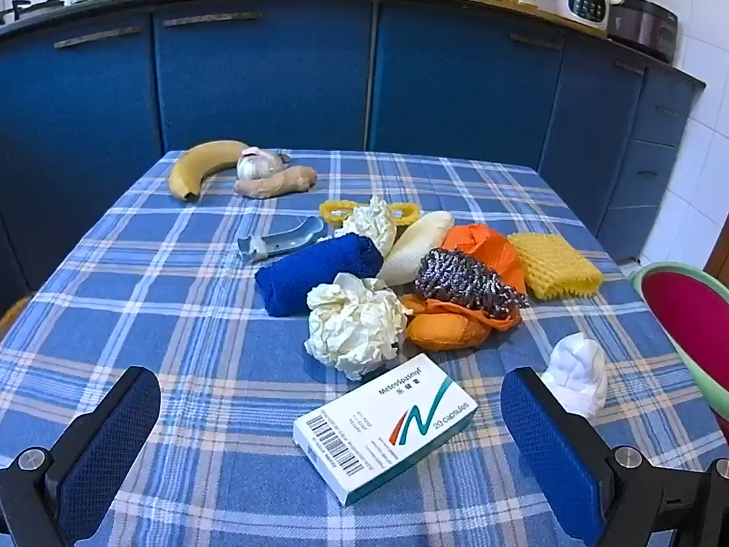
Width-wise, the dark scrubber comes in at 3.3 cm.
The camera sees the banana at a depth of 46.2 cm.
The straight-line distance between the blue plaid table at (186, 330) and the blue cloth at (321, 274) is 10.4 cm.
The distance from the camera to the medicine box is 19.2 cm.
